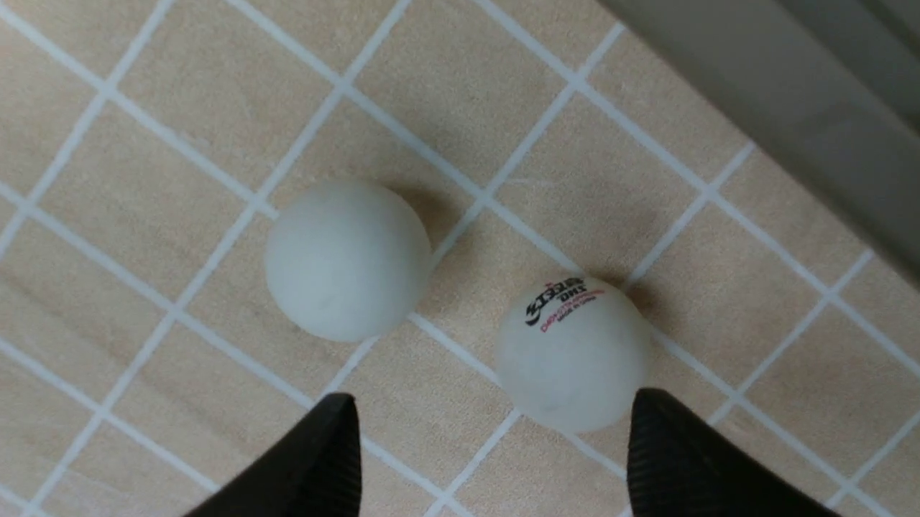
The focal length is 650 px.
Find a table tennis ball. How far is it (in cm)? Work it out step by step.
Pixel: (349, 246)
Opposite edges: (269, 234), (424, 286)
Span in the image = sqrt((424 - 269)^2 + (286 - 234)^2) = 163 px
Physical span ≈ 3.7 cm
Depth = focal length * physical span / span in the image = 650 * 3.7 / 163 = 14.8 cm
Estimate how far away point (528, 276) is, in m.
0.183
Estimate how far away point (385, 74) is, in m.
0.171
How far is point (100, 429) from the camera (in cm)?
18.9
